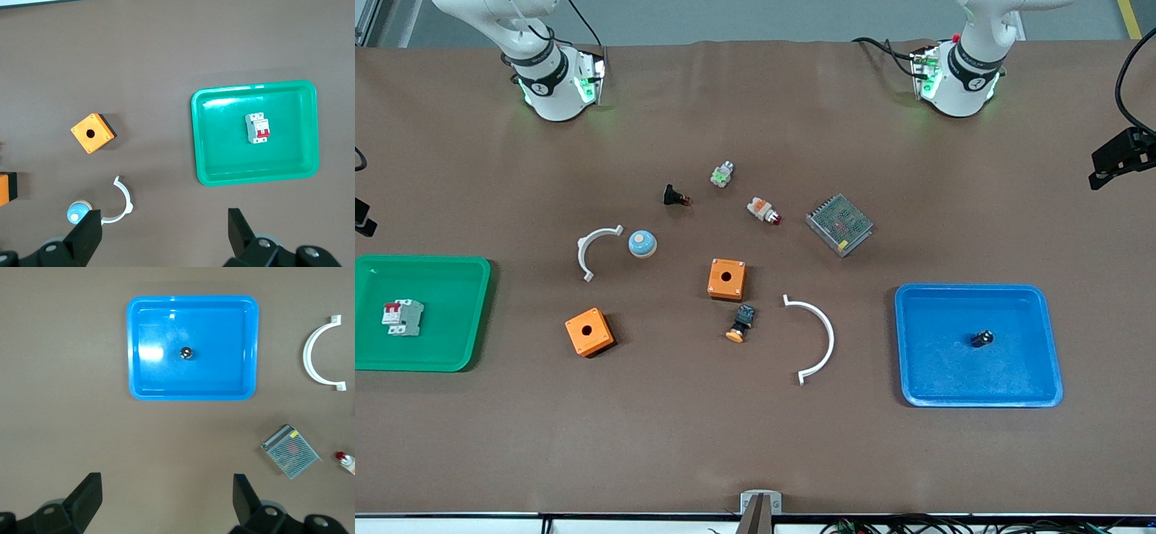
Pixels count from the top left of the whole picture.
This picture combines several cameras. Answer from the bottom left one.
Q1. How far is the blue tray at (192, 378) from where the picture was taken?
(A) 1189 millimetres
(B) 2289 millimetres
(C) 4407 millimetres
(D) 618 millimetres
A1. (D)

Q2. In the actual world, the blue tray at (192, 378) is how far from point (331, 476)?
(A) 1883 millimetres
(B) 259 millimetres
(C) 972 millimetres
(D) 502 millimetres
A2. (D)

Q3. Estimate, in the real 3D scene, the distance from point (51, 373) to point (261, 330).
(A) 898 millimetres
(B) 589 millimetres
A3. (B)

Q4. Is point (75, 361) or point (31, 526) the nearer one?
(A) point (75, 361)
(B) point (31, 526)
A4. (B)

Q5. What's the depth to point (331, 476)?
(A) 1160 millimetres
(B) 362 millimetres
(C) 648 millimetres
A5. (C)

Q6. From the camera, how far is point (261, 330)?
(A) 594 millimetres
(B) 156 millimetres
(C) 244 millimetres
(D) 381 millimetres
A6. (A)

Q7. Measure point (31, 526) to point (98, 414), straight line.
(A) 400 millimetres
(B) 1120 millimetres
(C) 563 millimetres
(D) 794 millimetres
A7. (C)

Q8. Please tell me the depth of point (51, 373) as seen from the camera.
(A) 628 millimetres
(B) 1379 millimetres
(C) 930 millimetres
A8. (A)

